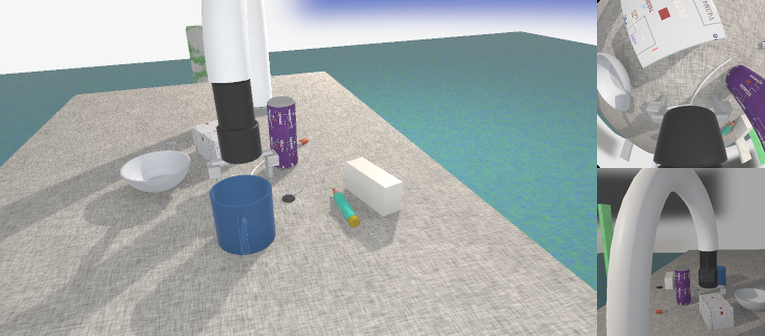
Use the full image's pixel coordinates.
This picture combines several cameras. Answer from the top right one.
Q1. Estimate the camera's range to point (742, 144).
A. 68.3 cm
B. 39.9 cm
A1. A. 68.3 cm

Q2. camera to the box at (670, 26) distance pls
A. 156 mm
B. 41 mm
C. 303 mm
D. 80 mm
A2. B. 41 mm

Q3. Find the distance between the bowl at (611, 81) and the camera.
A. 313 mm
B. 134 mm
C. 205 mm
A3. B. 134 mm

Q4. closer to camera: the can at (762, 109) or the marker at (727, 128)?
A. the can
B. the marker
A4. A. the can

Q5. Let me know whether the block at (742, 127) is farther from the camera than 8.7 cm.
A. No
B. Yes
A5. B. Yes

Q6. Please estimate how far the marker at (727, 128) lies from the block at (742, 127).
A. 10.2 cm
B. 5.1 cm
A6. B. 5.1 cm

